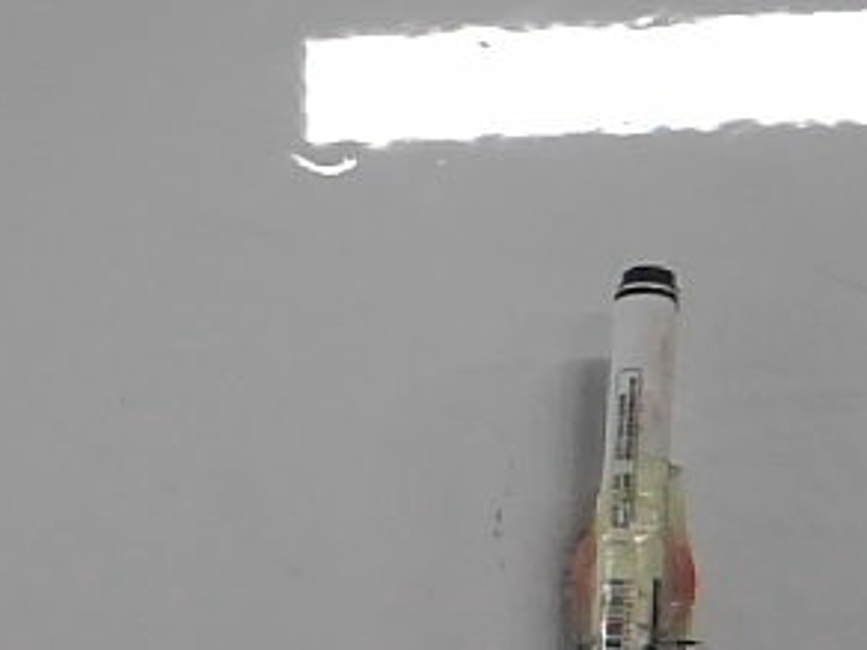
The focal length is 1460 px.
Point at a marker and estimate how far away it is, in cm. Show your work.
Position in the image: (630, 556)
Edges: (577, 552), (690, 552)
Size in pixels = 690 - 577 = 113 px
Actual size ≈ 2.6 cm
Depth = focal length · actual size / size in pixels = 1460 · 2.6 / 113 = 33.6 cm
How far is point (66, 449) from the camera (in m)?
0.369
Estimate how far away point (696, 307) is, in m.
0.389
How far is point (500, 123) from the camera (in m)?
0.407
